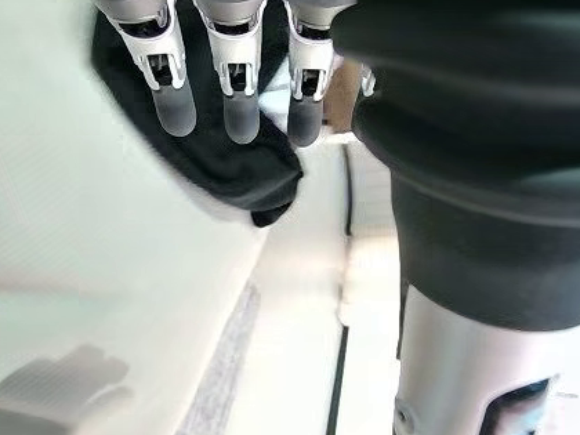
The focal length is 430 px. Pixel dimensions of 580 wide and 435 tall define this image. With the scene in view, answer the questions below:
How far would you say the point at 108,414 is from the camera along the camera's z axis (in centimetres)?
29.7

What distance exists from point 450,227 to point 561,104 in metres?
0.02

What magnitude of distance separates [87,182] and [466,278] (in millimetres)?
226

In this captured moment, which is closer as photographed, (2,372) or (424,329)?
(424,329)

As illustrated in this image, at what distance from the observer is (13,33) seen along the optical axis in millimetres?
196

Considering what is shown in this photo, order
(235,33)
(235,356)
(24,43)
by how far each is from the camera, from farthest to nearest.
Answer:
(235,356) > (24,43) > (235,33)

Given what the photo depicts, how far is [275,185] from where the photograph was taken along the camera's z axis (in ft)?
1.23

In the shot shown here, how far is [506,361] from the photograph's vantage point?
0.08 meters

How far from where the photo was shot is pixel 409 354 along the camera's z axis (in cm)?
9.6

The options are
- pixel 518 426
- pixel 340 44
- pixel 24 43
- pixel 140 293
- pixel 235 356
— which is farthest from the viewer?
pixel 235 356

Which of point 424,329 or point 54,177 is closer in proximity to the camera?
point 424,329

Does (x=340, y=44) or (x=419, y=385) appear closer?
(x=340, y=44)

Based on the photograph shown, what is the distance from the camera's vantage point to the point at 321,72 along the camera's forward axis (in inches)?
5.34

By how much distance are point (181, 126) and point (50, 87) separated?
0.11m

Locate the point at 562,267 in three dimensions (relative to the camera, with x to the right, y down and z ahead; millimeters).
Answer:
(38, 7, 63)

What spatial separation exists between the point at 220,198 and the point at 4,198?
0.15m

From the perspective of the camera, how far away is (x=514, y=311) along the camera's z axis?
0.227ft

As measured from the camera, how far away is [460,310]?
7.6cm

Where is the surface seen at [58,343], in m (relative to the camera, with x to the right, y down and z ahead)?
(-0.144, 0.078, 0.257)

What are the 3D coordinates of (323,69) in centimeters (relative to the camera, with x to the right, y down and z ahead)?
(1.0, -4.6, 13.4)

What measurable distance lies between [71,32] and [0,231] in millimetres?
110

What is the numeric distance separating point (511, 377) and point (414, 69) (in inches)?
2.25

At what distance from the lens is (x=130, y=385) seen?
30.3 cm
